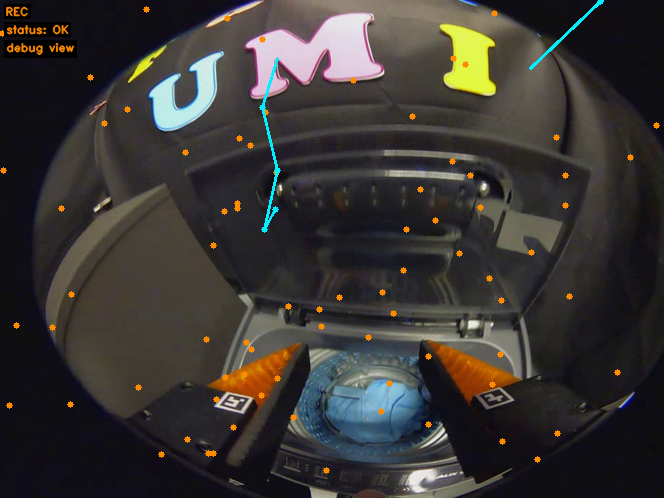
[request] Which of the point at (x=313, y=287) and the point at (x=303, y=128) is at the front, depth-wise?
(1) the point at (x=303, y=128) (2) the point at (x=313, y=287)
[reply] (2)
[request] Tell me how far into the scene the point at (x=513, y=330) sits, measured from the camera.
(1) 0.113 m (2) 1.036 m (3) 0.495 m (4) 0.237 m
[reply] (4)
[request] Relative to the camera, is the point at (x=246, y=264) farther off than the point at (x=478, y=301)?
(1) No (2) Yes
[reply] (2)
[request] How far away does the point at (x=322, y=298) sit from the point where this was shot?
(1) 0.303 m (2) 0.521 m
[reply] (1)
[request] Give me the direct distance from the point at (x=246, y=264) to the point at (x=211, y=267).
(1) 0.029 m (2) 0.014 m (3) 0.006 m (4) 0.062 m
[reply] (4)
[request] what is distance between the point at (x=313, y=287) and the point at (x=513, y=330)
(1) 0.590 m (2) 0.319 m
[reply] (2)
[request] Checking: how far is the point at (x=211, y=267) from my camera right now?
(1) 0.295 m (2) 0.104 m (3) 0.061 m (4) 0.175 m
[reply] (1)
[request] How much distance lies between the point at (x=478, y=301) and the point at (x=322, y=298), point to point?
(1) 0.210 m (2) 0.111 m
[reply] (1)
